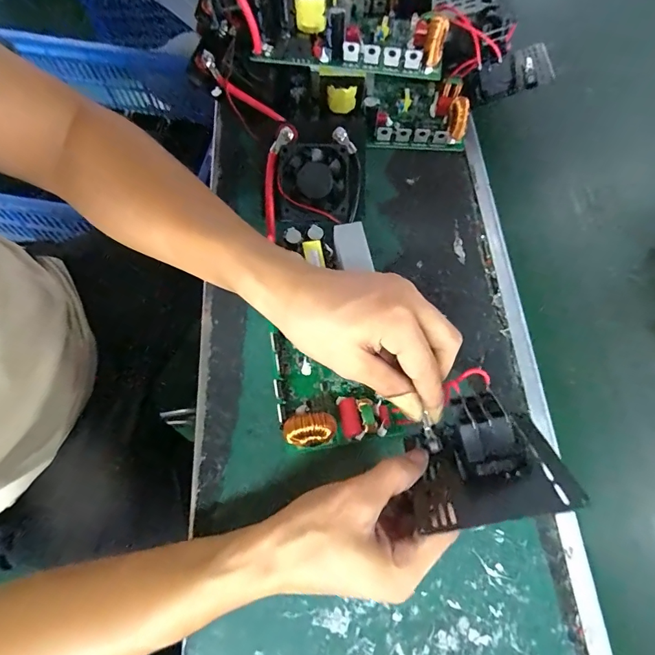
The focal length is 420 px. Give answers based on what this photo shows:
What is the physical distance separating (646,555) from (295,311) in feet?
1.14

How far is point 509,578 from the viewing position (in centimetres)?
29.6

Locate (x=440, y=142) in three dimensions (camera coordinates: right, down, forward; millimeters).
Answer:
(121, -197, 444)

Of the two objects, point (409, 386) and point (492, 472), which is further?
point (409, 386)

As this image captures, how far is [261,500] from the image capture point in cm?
31.8

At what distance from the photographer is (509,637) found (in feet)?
0.93

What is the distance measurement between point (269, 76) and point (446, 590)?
1.594 feet

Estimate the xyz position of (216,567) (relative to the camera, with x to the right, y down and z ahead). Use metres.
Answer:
(-0.063, 0.136, 0.236)

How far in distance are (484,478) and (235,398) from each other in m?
0.20

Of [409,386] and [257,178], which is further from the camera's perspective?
[257,178]

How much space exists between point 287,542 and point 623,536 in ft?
0.96

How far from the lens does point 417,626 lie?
0.28 meters

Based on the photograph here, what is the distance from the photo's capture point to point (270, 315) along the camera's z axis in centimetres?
27.5

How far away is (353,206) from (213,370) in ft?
0.63

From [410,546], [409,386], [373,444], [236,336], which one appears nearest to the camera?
[410,546]

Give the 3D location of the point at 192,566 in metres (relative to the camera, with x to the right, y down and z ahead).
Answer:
(-0.080, 0.142, 0.247)

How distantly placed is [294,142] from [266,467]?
280mm

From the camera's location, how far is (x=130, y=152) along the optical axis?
323mm

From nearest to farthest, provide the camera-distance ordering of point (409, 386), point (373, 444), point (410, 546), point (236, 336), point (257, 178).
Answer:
point (410, 546) < point (409, 386) < point (373, 444) < point (236, 336) < point (257, 178)

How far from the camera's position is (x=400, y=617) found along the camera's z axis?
0.934ft

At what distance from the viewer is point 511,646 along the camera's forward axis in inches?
11.04

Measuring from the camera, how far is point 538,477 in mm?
236
